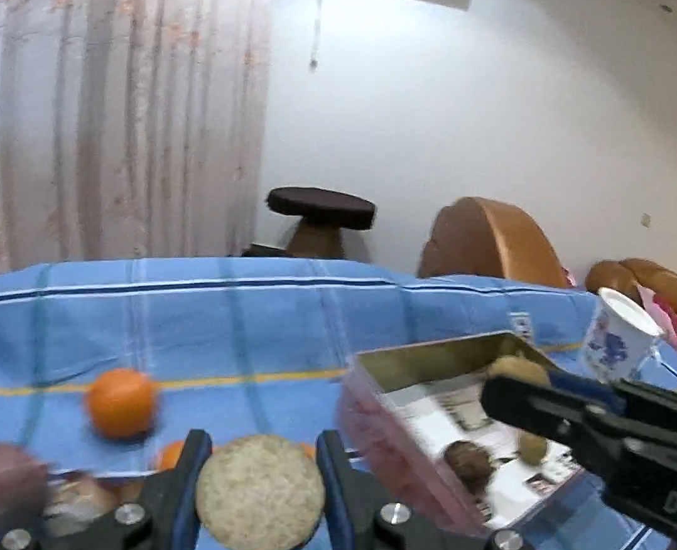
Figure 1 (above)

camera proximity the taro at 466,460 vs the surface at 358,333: the taro at 466,460
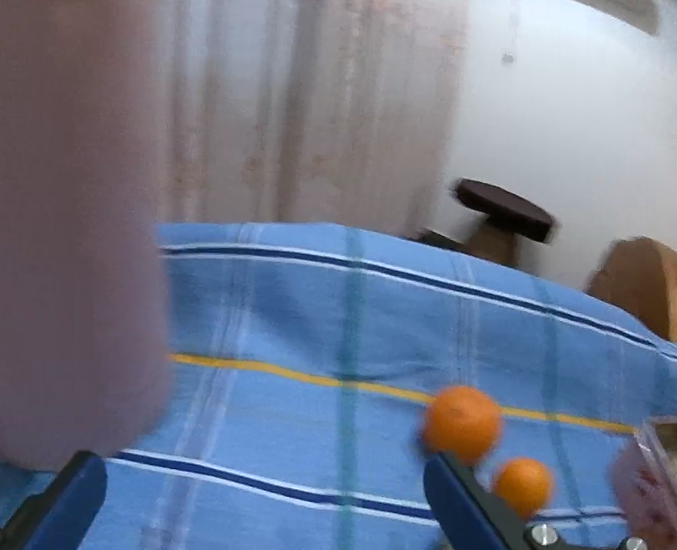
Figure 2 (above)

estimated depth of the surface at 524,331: 0.256 m
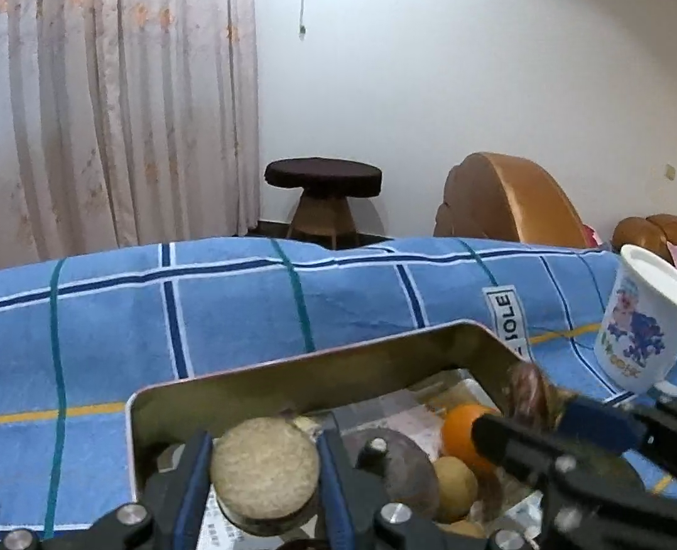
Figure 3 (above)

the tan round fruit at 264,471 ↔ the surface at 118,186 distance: 1.371 m
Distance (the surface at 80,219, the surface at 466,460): 1.272 m
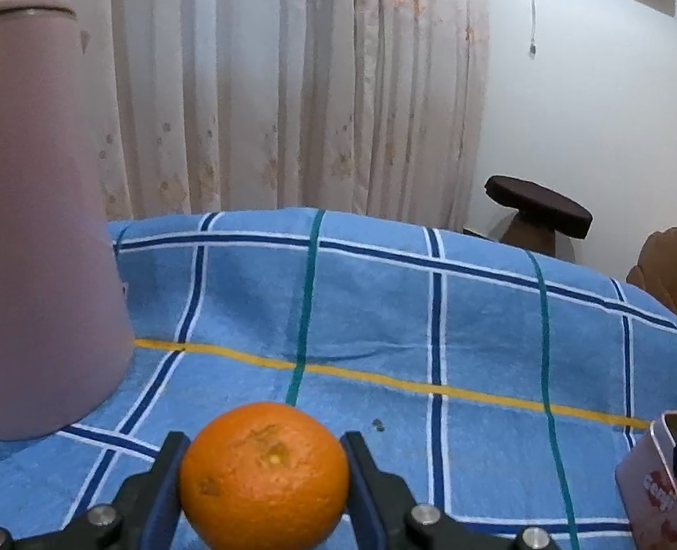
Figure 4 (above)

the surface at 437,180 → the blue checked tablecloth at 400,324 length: 1.890 m
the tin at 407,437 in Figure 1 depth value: 0.189 m
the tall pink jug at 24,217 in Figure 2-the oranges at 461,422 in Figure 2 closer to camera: the tall pink jug
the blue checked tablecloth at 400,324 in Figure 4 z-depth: 0.224 m
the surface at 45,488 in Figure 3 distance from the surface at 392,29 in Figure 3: 2.523 m
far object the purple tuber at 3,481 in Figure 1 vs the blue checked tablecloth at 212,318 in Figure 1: the blue checked tablecloth
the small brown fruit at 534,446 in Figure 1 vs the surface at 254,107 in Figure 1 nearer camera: the small brown fruit at 534,446 in Figure 1
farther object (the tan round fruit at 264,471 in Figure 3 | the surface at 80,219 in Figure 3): the surface at 80,219 in Figure 3
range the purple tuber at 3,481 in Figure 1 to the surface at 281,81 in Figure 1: 2.605 m
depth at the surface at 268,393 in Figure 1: 0.259 m
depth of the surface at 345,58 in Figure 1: 2.244 m
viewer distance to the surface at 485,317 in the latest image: 0.227 m
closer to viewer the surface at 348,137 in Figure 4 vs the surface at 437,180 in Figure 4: the surface at 348,137 in Figure 4
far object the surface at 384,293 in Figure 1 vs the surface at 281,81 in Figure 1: the surface at 281,81 in Figure 1
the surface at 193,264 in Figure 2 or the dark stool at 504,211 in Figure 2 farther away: the dark stool at 504,211 in Figure 2
